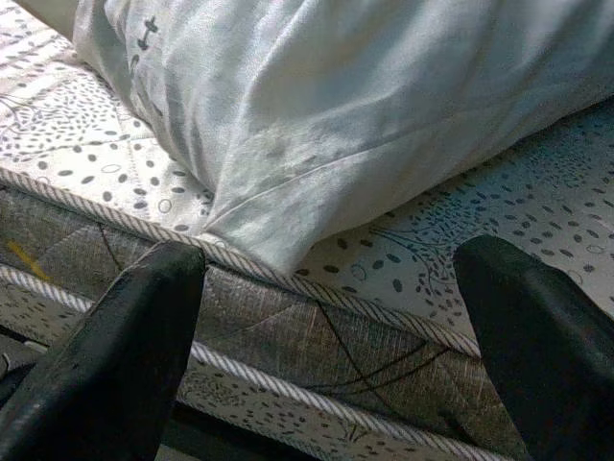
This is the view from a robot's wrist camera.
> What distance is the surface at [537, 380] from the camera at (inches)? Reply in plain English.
Approximately 2.8 inches.
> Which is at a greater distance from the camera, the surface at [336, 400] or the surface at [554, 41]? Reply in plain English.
It would be the surface at [336, 400].
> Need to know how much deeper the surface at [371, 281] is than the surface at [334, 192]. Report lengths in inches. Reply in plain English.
2.8 inches behind.
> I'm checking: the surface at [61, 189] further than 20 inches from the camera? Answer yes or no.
No
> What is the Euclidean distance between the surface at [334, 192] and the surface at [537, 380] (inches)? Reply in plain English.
About 2.6 inches apart.
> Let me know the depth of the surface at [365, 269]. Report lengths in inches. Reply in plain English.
I'd say 7.5 inches.
